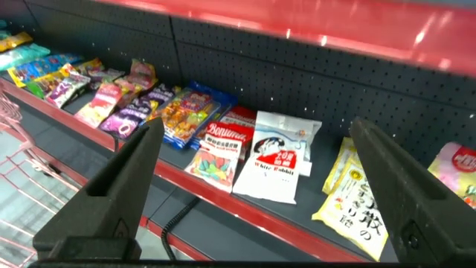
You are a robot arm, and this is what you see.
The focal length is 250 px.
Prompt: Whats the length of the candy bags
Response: 172 mm

